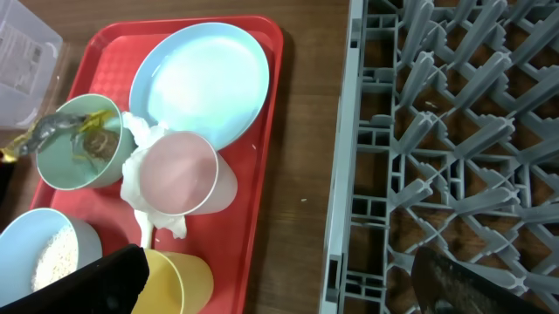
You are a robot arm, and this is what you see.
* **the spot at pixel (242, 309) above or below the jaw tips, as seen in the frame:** Below
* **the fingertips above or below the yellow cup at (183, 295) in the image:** Above
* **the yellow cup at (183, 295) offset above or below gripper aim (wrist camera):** 12 cm down
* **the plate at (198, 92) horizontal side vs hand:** Left
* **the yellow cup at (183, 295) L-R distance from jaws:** 7 cm to the left
